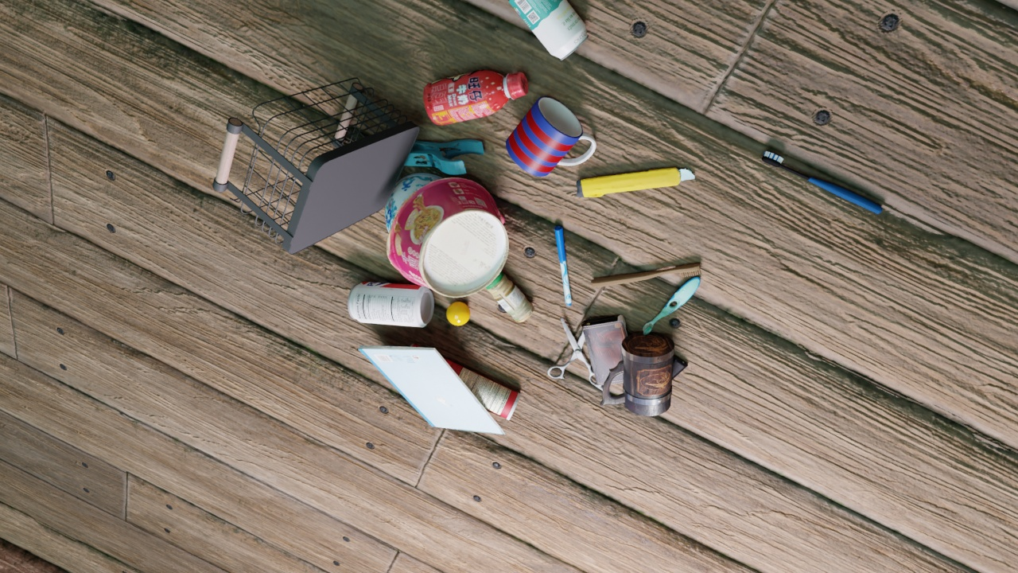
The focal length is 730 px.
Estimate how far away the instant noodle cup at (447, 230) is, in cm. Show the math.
Edges: (387, 241), (508, 241)
Actual span parallel to the image plane ≈ 17.6 cm
Apparent span = 508 − 387 = 121 px
Depth = focal length × actual span / apparent span = 730 × 17.6 / 121 = 106.2 cm
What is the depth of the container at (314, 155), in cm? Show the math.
Edges: (373, 90), (260, 224)
Actual span parallel to the image plane ≈ 23.7 cm
Apparent span = √((373 − 260)² + (224 − 90)²) = 175 px
Depth = focal length × actual span / apparent span = 730 × 23.7 / 175 = 98.9 cm
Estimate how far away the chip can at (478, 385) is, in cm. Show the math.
Edges: (446, 360), (519, 394)
Actual span parallel to the image plane ≈ 14.4 cm
Apparent span = √((519 − 446)² + (394 − 360)²) = 81 px
Depth = focal length × actual span / apparent span = 730 × 14.4 / 81 = 129.8 cm
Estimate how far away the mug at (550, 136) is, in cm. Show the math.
Edges: (532, 104), (588, 160)
Actual span parallel to the image plane ≈ 10.6 cm
Apparent span = √((588 − 532)² + (160 − 104)²) = 79 px
Depth = focal length × actual span / apparent span = 730 × 10.6 / 79 = 97.9 cm
